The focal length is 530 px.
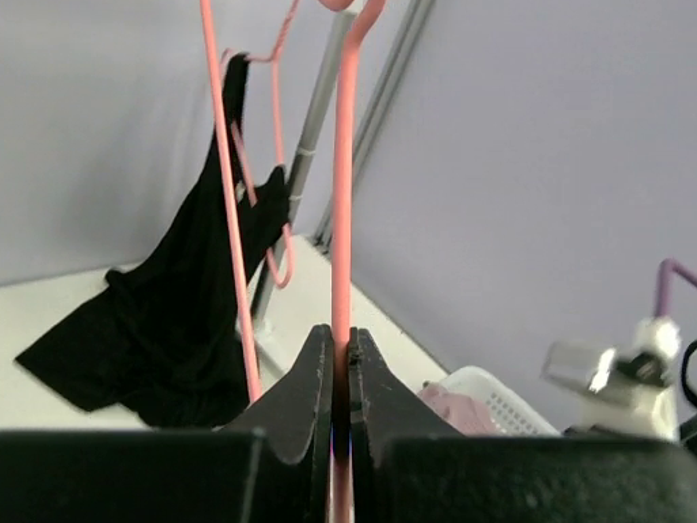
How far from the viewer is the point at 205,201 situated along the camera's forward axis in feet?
2.179

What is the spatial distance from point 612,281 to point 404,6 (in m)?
0.556

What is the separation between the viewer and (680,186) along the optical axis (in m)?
0.693

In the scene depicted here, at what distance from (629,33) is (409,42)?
0.355 metres

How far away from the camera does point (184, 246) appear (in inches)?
28.97

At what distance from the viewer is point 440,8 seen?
34.72 inches

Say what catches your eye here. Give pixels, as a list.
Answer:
- pink wire (343,216)

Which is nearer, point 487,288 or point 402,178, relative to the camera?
point 487,288

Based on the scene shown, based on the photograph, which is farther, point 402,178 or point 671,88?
point 402,178

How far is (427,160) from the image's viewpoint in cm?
95.3

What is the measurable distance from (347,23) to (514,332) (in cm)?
58.4

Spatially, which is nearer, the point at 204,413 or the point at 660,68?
the point at 204,413

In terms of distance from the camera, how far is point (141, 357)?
0.666 m

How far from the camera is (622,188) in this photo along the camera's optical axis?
29.22 inches

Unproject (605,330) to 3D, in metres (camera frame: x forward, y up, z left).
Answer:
(0.792, -0.105, -0.389)

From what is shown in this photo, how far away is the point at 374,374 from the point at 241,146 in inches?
20.49

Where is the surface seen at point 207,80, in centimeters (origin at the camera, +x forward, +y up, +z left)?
(72.1, 24.4, 19.1)

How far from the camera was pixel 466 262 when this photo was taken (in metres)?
0.935
